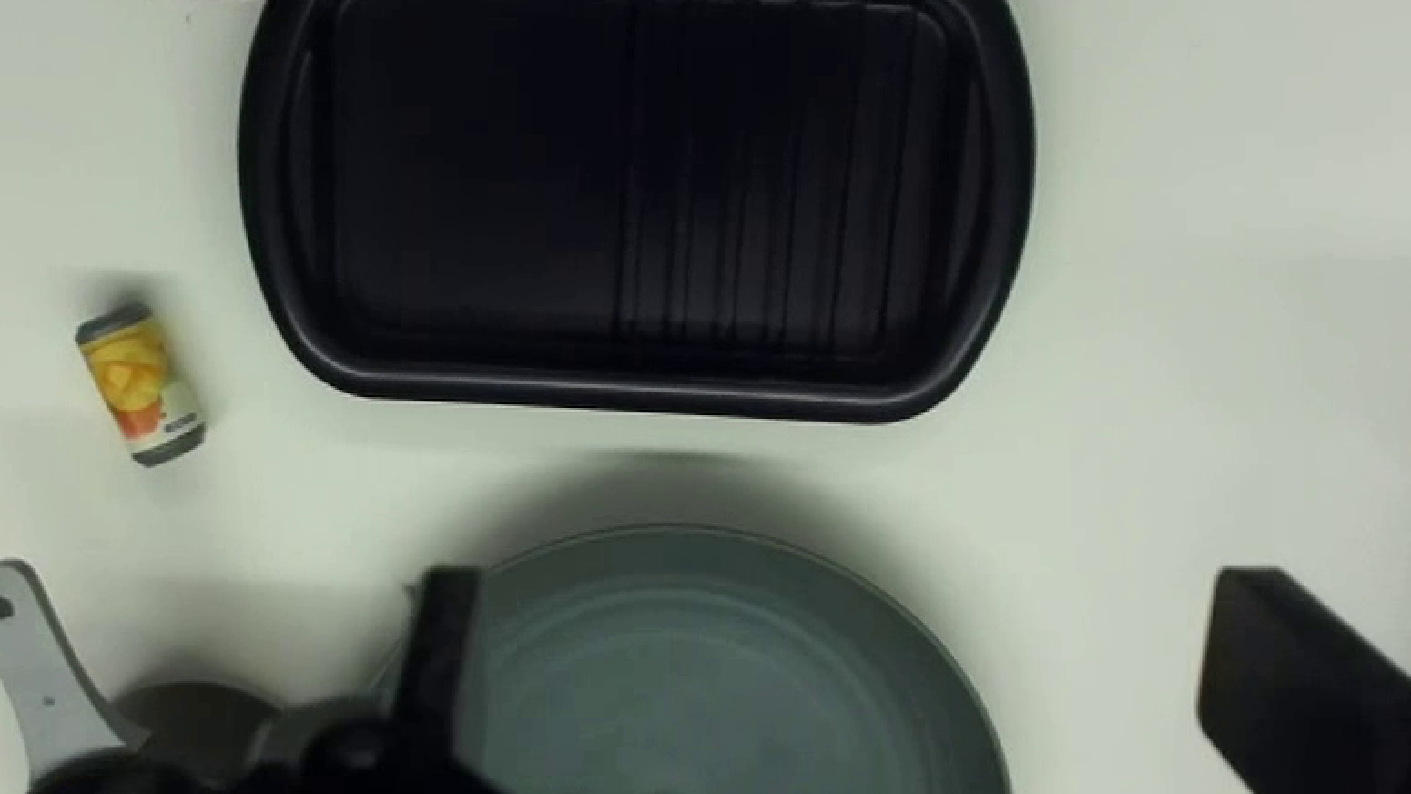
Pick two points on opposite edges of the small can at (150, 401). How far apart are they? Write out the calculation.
Real span ≈ 5.6 cm
Endpoints: (108, 309), (177, 457)
Span in pixels = √((177 − 108)² + (457 − 309)²) = 163 px
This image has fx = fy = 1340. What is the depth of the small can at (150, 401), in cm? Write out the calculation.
Distance from the camera = focal length × real span ÷ span in pixels = 1340 × 5.6 ÷ 163 = 46.0 cm
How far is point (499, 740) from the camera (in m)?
0.512
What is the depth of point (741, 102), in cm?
44.5
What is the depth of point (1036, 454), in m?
0.478
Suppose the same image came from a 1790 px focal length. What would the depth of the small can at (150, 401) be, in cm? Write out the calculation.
Distance from the camera = focal length × real span ÷ span in pixels = 1790 × 5.6 ÷ 163 = 61.5 cm
